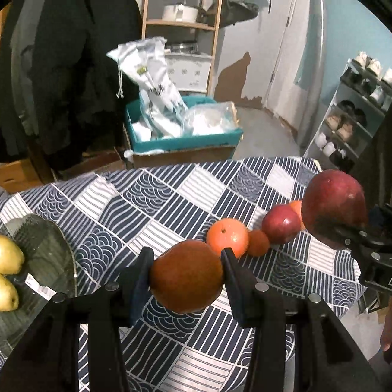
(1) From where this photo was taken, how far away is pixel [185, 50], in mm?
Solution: 636 mm.
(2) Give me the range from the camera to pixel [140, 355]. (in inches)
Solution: 6.1 in.
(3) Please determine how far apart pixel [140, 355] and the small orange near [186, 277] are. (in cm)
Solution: 17.5 cm.
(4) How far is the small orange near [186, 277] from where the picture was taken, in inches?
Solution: 3.4 in.
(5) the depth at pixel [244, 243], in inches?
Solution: 10.1 in.
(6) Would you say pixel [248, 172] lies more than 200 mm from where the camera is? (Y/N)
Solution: Y.
